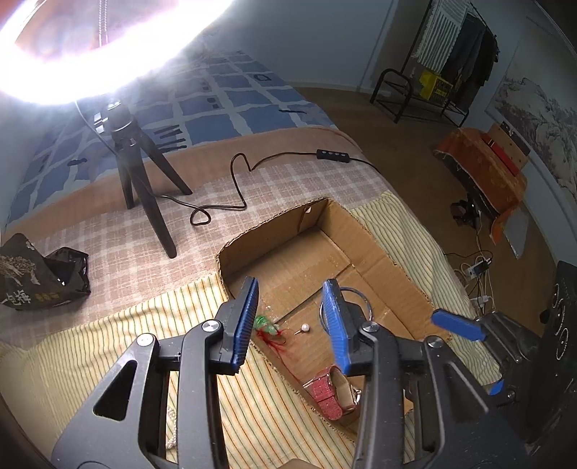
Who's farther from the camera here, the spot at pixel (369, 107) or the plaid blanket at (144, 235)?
spot at pixel (369, 107)
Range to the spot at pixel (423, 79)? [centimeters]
136.5
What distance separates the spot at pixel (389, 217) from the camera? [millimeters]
359
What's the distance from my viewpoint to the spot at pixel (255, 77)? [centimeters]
71.8
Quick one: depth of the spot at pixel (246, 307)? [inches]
3.7
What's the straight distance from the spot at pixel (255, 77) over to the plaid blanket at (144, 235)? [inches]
29.6
